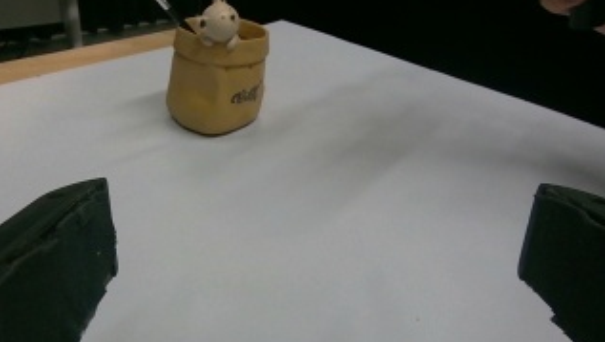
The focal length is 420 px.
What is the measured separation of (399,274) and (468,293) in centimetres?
4.1

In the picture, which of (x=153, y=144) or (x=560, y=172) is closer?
(x=153, y=144)

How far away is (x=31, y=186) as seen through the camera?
0.25 meters

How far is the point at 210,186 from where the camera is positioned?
0.935 feet

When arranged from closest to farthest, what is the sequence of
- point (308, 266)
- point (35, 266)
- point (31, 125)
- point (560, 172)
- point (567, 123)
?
point (35, 266) < point (308, 266) < point (31, 125) < point (560, 172) < point (567, 123)

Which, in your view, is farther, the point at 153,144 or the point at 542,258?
the point at 153,144

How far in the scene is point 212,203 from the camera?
0.27 m

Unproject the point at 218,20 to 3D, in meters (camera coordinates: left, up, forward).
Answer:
(0.059, 0.104, 0.287)

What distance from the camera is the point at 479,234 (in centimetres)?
29.7

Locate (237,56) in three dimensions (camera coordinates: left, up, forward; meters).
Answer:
(0.050, 0.086, 0.313)

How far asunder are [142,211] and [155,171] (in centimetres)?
4.4

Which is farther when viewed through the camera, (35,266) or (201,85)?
(201,85)

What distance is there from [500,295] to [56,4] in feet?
6.13

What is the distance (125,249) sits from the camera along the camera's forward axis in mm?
223

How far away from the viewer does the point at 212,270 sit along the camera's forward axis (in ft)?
0.73

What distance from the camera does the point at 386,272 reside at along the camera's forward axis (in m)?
0.25

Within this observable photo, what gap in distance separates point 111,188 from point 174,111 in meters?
0.10

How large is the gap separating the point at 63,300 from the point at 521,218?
32.7 cm

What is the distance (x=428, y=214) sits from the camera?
0.30 metres

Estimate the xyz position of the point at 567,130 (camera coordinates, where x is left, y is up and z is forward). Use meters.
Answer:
(-0.301, 0.045, 0.489)

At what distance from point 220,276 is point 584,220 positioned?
0.589 feet

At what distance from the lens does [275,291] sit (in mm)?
219

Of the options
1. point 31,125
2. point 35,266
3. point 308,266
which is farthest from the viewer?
point 31,125
